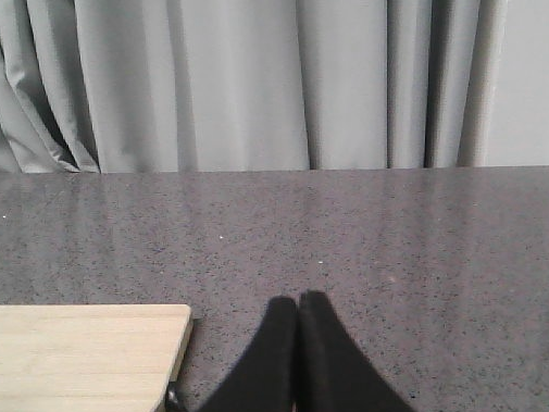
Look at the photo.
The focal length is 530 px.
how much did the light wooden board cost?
i can't tell what the board cost from a photo.

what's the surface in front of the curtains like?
it's a flat, dark grey-brown speckled surface.

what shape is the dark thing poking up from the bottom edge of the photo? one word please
triangular

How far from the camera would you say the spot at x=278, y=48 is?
68 centimetres

